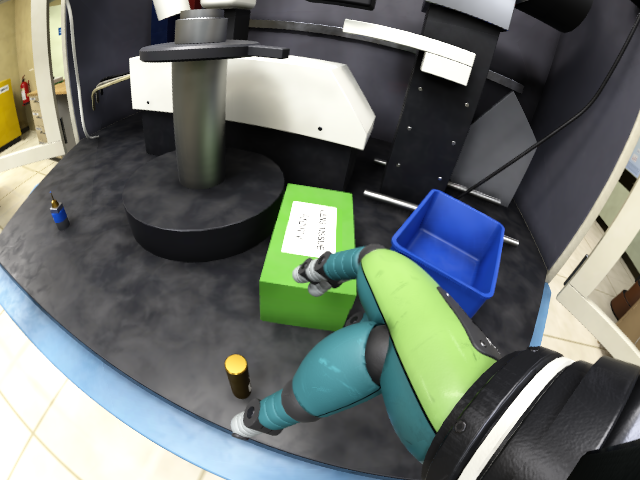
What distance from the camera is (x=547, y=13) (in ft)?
0.934

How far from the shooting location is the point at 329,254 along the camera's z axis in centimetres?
18.0

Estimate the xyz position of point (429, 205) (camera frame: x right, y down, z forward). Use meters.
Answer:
(0.196, -0.062, 0.495)

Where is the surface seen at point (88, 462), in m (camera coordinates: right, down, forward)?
(-0.983, 0.944, 0.695)

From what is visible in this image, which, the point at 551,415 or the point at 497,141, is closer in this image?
the point at 551,415

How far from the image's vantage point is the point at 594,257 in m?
0.392

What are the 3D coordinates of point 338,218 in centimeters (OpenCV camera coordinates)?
(2.5, -2.9, 39.2)

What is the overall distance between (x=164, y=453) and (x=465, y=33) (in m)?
1.590

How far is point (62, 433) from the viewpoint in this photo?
0.735 metres

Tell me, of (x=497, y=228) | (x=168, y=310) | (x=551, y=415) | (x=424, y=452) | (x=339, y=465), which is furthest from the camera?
(x=497, y=228)

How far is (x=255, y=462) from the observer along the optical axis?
23.6cm

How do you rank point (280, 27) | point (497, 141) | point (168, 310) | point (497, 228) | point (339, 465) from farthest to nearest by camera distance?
point (280, 27)
point (497, 141)
point (497, 228)
point (168, 310)
point (339, 465)

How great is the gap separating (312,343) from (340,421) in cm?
9.9

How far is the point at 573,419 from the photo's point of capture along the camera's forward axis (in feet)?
0.104

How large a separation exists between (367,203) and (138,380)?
1.621 feet

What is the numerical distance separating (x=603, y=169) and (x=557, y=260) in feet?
0.726

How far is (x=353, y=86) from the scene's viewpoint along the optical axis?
1.615 ft

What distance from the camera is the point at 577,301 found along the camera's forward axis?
0.437 metres

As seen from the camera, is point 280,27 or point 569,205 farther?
point 280,27

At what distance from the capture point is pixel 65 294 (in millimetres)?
297

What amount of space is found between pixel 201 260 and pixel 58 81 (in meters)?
3.591

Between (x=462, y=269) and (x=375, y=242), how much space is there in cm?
16.2

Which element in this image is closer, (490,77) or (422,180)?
(422,180)
